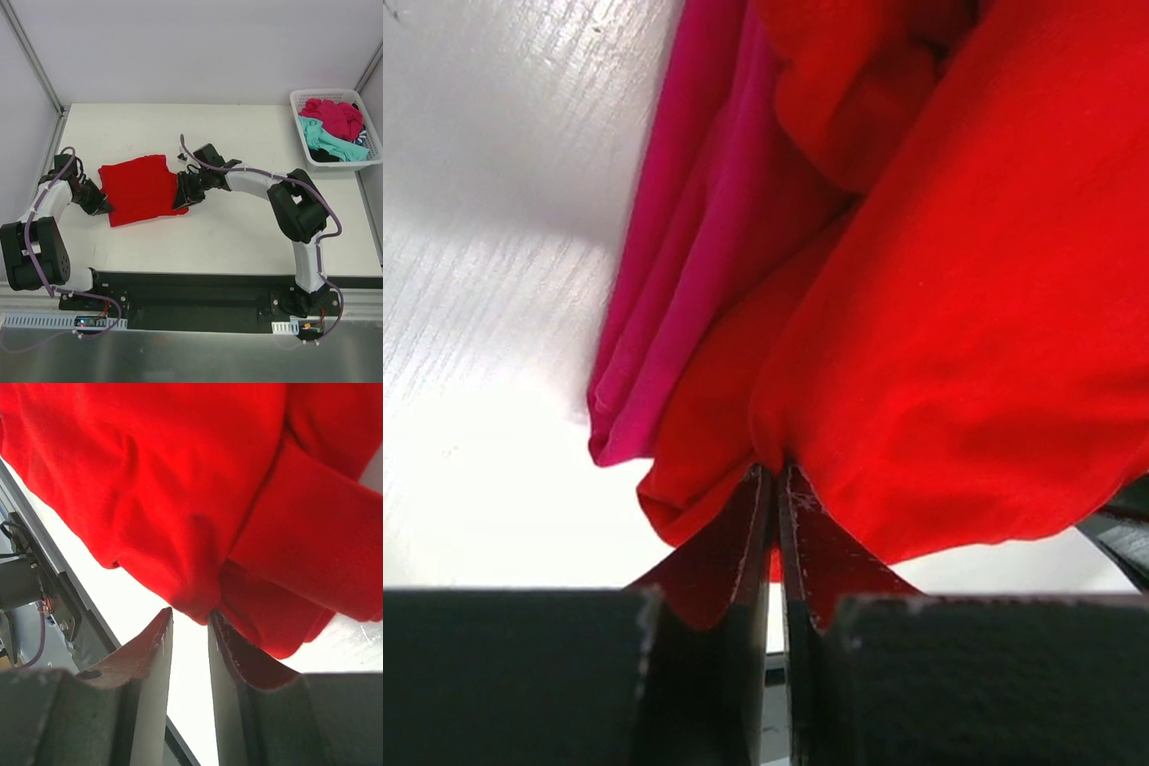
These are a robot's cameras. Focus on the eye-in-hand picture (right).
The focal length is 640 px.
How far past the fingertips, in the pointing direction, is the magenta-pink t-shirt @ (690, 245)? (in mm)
39 mm
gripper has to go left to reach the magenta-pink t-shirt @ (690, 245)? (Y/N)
Y
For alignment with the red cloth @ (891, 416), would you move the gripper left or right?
right
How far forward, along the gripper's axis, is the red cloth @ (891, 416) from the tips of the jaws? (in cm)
1.4 cm
